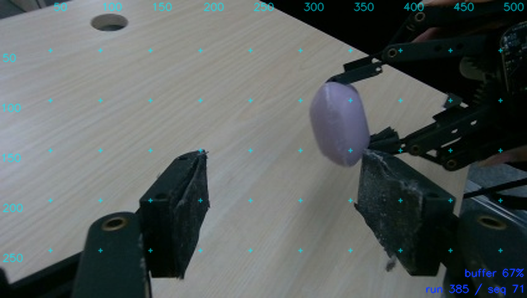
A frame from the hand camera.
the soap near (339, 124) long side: 5.1 cm
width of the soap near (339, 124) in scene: 3.2 cm
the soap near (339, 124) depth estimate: 15.4 cm
